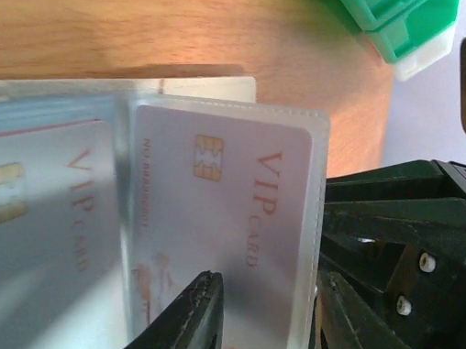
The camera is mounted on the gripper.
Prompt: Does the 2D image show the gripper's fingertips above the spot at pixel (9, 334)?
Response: Yes.

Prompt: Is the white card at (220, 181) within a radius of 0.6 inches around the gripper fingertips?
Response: No.

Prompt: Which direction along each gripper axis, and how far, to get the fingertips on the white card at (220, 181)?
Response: 0.5 inches to the left, 1.2 inches up, 0.3 inches forward.

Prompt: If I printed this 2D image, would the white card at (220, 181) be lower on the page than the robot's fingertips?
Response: No.

